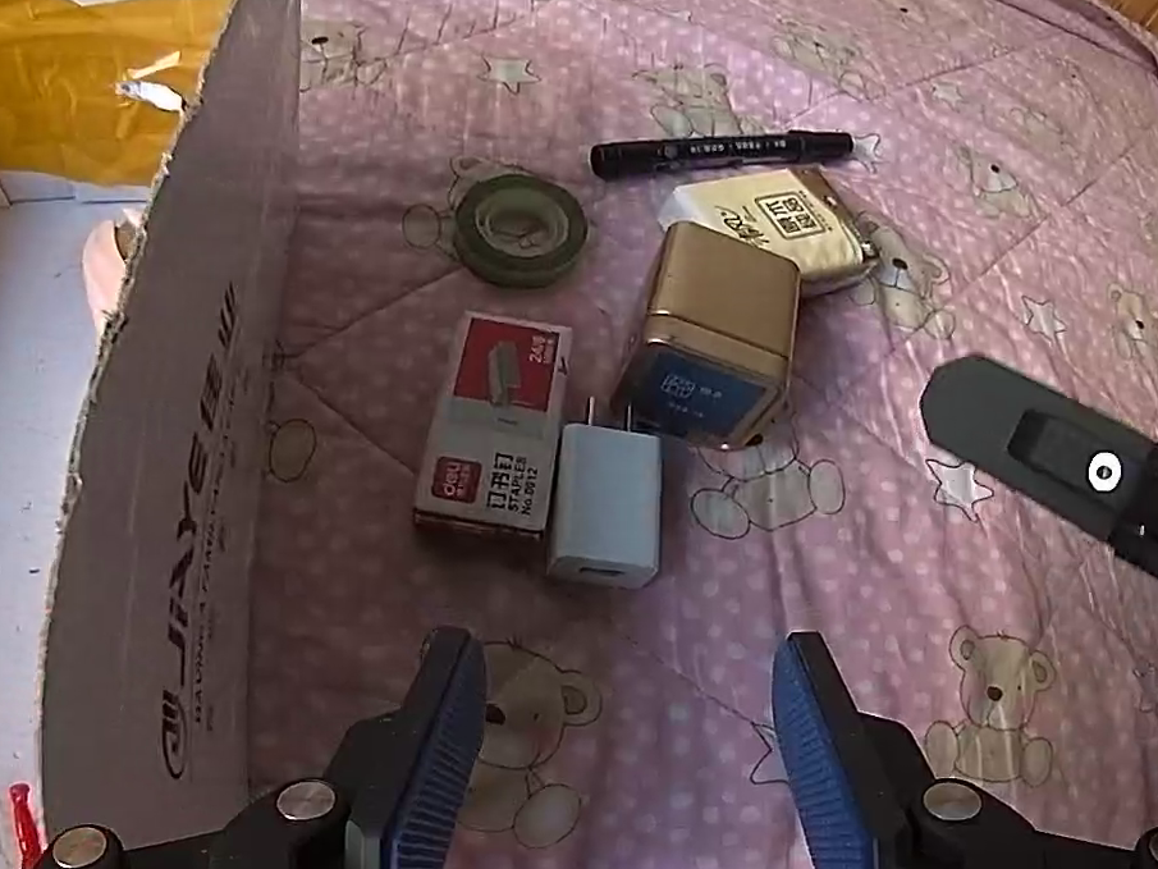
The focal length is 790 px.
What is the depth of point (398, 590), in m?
0.214
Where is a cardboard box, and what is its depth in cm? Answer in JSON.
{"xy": [181, 399], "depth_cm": 12.9}
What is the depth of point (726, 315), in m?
0.233
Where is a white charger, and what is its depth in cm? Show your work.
Position in the image: (605, 504)
Endpoints: (600, 585), (615, 428)
Size in pixels = √((615 - 600)² + (585 - 428)²) = 158 px
True size ≈ 4.6 cm
Distance = focal length × true size / size in pixels = 790 × 4.6 / 158 = 23.0 cm
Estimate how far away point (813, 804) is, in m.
0.092
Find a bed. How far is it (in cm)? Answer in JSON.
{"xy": [1076, 118], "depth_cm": 47.9}
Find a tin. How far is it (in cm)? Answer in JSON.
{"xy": [718, 329], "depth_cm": 23.0}
